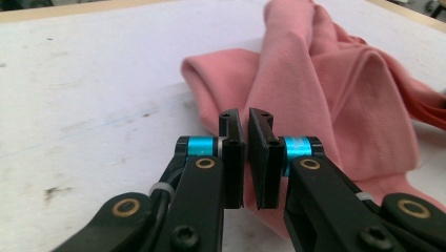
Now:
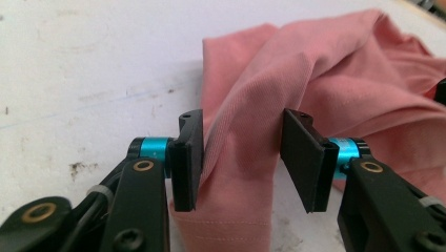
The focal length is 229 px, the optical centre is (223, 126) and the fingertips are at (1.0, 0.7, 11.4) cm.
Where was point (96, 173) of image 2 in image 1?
[69, 196]
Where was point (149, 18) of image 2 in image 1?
[133, 51]
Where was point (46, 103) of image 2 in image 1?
[32, 135]
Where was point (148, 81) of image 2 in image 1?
[126, 108]
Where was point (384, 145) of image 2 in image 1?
[351, 146]
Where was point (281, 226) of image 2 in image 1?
[246, 239]
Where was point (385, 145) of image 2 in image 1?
[352, 146]
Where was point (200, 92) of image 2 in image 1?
[175, 114]
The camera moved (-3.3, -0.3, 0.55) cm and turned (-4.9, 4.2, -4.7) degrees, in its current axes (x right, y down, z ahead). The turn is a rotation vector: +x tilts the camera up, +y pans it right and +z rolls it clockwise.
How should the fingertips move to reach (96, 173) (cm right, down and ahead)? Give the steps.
Match in image 1: (69, 196)
Lens distortion: small
With the camera's turn undone = (69, 196) rotated by (4.9, -4.2, 4.7) degrees = (42, 164)
Disparity in x = 42 - 96 = -54 px
Pixels from centre = 42 - 223 = -181 px
Depth = (focal length * move right - pixels from centre * move ahead) / disparity = (229 * (-3.3) - (-181) * 0.55) / (-54) = (-755.7 - (-99.55)) / (-54) = -656.15 / (-54) = 12.2 cm
Right of the camera = (x - centre x) * depth / focal length = (96 - 223) * 12.2 / 229 = -6.8 cm
Down from the camera = (y - centre y) * depth / focal length = (173 - 126) * 12.2 / 229 = 2.5 cm
From the fingertips = (right, down, depth) - fingertips = (-6.8, 2.5, 12.2) - (1.0, 0.7, 11.4) = (-7.8, 1.8, 0.8) cm
If I closed now, would that point be between the fingertips? no
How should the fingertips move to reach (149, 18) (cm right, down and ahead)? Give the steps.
Match in image 1: (133, 51)
Lens distortion: small
With the camera's turn undone = (133, 51) rotated by (4.9, -4.2, 4.7) degrees = (117, 17)
Disparity in x = 117 - 149 = -32 px
Pixels from centre = 117 - 223 = -106 px
Depth = (focal length * move right - pixels from centre * move ahead) / disparity = (229 * (-3.3) - (-106) * 0.55) / (-32) = (-755.7 - (-58.3)) / (-32) = -697.4 / (-32) = 21.8 cm
Right of the camera = (x - centre x) * depth / focal length = (149 - 223) * 21.8 / 229 = -7.0 cm
Down from the camera = (y - centre y) * depth / focal length = (18 - 126) * 21.8 / 229 = -10.3 cm
From the fingertips = (right, down, depth) - fingertips = (-7.0, -10.3, 21.8) - (1.0, 0.7, 11.4) = (-8.0, -11.0, 10.4) cm
If I closed now, would that point be between the fingertips? no
